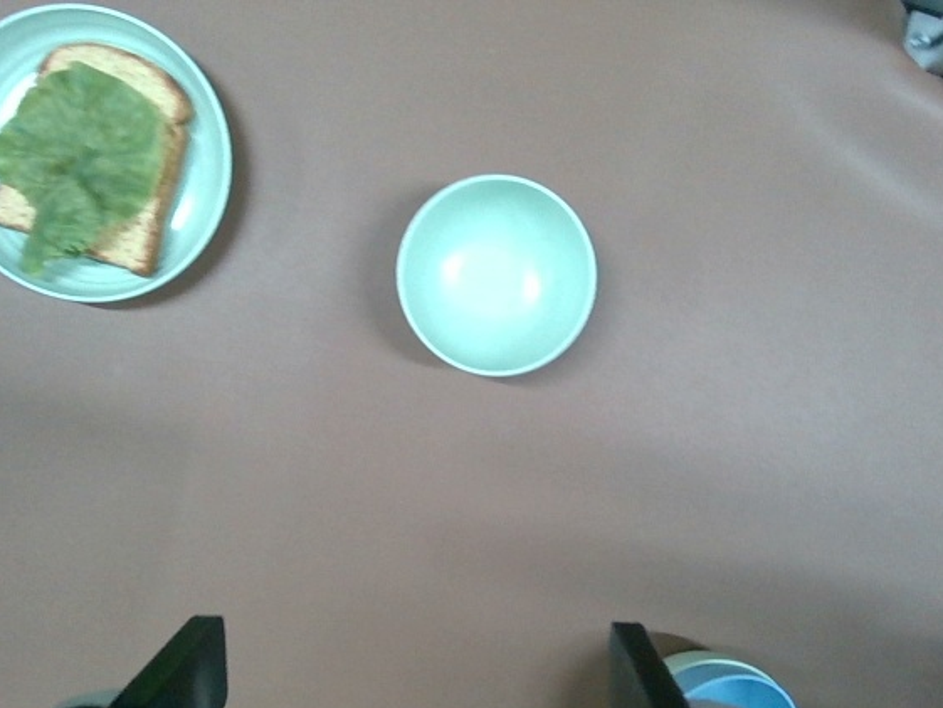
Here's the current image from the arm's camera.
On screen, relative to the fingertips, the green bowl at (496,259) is higher.
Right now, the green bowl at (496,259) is 366 millimeters from the gripper tips.
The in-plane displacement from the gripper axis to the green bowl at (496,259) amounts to 38 millimeters right and 146 millimeters up.
